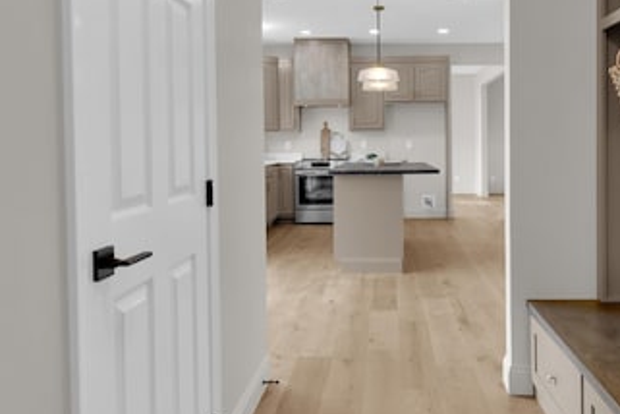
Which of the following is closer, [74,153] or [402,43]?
[74,153]

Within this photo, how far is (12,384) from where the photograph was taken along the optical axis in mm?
1107

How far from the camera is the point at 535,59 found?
2629 mm

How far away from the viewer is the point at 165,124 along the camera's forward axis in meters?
1.73

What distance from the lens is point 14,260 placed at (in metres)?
1.10

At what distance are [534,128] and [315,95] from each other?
613 cm

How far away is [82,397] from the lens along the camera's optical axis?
1310 mm

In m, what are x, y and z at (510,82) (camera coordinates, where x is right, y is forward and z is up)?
(0.93, 2.64, 0.58)

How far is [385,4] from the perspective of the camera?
648 cm

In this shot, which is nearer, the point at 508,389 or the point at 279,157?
the point at 508,389

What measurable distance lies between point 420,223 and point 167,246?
699 cm

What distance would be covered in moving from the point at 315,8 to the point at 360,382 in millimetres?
4828

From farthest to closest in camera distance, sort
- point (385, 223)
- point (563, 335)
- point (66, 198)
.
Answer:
point (385, 223)
point (563, 335)
point (66, 198)

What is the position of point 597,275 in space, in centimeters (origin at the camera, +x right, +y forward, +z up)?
(131, 263, -31)

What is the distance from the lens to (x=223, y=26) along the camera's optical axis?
90.7 inches

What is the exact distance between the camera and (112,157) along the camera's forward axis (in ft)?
4.70

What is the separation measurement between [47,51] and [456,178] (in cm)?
1036

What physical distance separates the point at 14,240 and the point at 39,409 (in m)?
0.32

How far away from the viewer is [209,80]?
2119 millimetres

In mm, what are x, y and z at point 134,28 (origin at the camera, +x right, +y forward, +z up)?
(-425, 1510, 444)

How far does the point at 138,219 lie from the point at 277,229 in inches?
265

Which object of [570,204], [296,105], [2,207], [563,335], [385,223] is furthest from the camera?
[296,105]

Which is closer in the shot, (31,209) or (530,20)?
(31,209)
